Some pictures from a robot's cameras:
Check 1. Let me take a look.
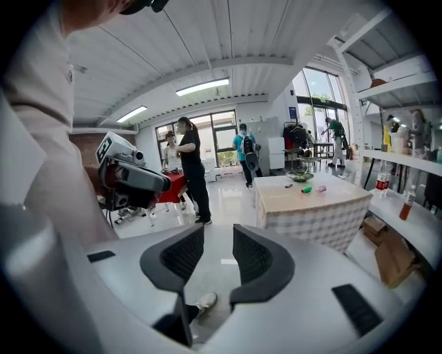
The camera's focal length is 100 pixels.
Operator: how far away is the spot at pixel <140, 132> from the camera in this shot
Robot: 4.03 metres
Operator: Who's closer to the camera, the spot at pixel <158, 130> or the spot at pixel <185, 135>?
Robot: the spot at pixel <185, 135>
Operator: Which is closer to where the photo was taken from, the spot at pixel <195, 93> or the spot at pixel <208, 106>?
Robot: the spot at pixel <195, 93>
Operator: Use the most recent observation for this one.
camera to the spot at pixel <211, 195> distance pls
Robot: 2.64 metres
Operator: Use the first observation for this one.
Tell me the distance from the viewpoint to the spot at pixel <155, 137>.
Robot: 4.16 metres
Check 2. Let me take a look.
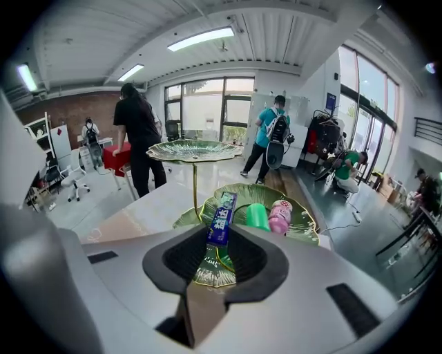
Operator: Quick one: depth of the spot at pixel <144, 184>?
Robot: 0.99 metres
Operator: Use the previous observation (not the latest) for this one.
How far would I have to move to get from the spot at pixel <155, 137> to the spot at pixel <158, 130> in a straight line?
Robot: 0.37 metres
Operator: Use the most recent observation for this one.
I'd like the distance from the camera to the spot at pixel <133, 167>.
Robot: 0.88 metres
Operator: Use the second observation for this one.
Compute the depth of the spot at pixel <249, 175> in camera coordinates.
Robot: 2.36 metres
